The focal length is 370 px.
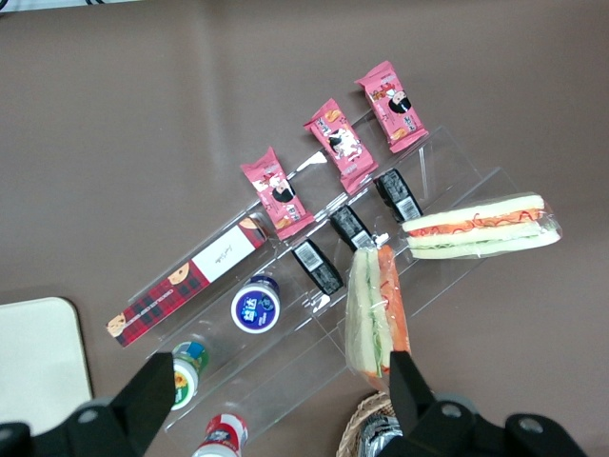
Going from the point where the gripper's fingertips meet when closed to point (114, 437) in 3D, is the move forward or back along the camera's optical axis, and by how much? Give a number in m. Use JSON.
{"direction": "back", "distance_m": 0.063}

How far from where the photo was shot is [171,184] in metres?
0.579

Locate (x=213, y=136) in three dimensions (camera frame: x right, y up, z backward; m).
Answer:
(-0.150, 0.146, -0.578)

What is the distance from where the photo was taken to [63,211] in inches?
22.73

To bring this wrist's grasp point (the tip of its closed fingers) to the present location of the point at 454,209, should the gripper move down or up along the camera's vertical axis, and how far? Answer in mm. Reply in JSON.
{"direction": "up", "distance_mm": 74}

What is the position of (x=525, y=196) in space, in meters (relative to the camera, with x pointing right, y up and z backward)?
(0.205, 0.031, -0.344)

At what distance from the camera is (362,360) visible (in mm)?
340

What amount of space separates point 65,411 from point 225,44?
2.107 feet

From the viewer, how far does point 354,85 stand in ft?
1.903

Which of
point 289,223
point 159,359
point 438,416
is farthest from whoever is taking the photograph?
point 289,223

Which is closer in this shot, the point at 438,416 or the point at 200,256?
the point at 438,416

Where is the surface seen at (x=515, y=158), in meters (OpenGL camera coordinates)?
(0.335, 0.114, -0.590)

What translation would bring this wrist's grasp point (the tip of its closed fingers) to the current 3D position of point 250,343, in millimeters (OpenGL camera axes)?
(-82, -128, -427)

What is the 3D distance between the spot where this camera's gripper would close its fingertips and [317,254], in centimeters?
29.2

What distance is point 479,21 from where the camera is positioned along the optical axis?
58.1cm

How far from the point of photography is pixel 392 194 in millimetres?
442

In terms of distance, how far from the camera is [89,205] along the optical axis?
57.8 centimetres

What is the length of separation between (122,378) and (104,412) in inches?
22.81

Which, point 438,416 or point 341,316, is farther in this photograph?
point 341,316

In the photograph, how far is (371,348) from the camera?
13.61 inches

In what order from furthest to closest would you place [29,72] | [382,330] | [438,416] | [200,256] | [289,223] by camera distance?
1. [29,72]
2. [289,223]
3. [200,256]
4. [382,330]
5. [438,416]

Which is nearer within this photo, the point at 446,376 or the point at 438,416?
the point at 438,416

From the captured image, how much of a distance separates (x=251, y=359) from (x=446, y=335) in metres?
0.319

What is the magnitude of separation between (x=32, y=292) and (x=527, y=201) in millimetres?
701

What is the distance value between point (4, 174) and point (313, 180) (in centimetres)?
48.8

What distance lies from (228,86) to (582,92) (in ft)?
1.870

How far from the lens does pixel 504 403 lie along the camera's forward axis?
603 mm
